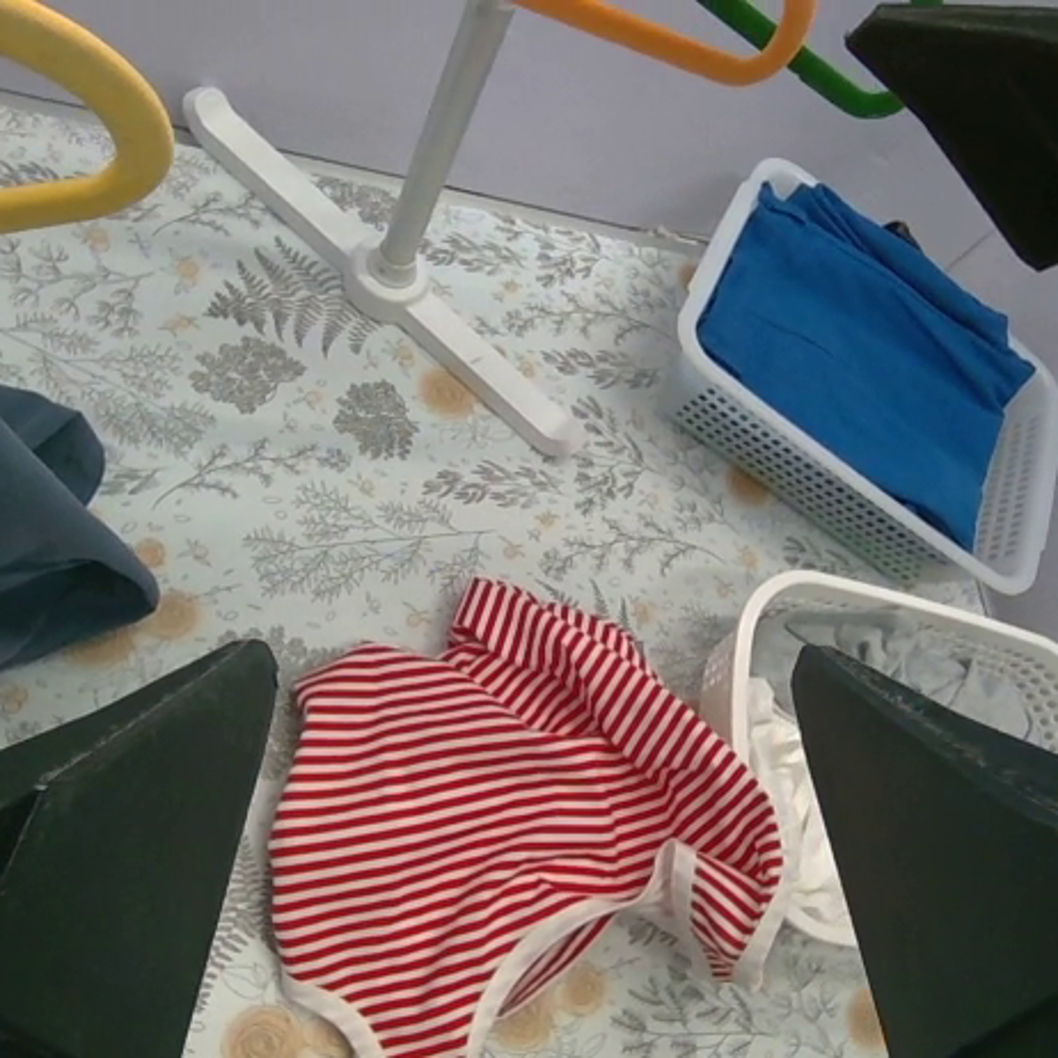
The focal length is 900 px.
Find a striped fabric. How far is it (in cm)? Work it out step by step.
Location: (504, 791)
Edges: (273, 914), (721, 739)
Span in the image = √((721 - 273)² + (914 - 739)²) = 481 px
Real span ≈ 26.3 cm
Depth = focal length · real span / span in the image = 900 · 26.3 / 481 = 49.2 cm
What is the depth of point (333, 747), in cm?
49.6
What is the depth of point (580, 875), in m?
0.51
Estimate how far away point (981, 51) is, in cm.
20.4
